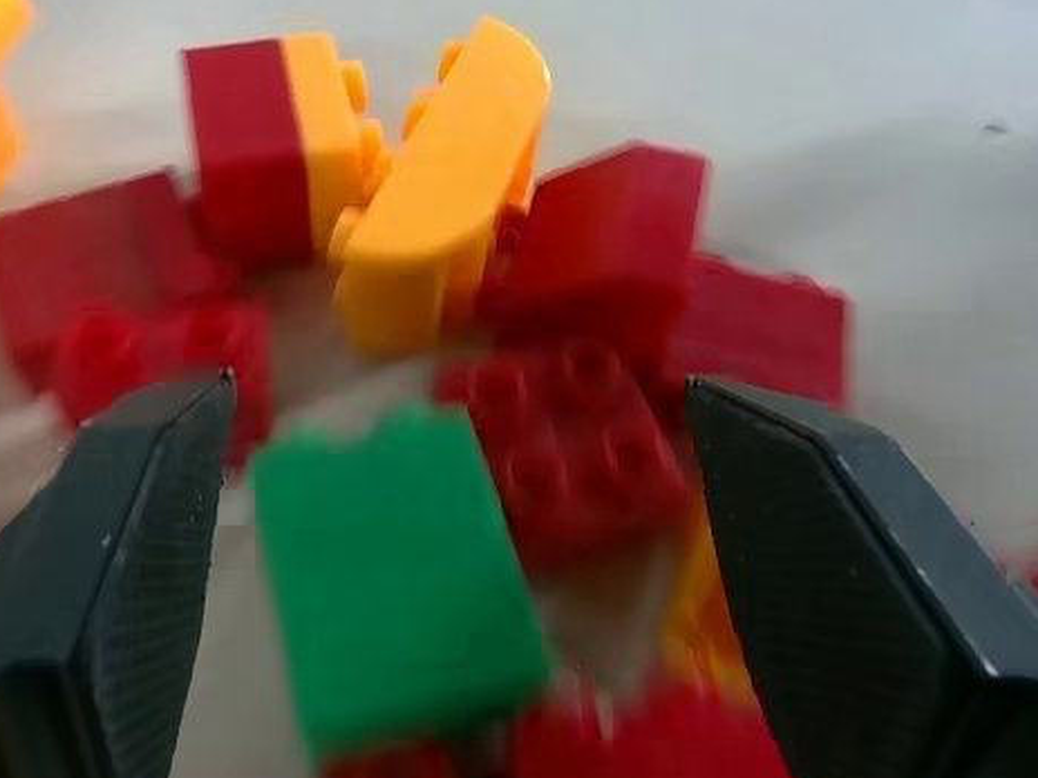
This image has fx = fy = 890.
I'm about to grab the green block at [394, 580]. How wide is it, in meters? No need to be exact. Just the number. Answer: 0.03
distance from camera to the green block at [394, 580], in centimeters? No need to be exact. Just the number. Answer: 11
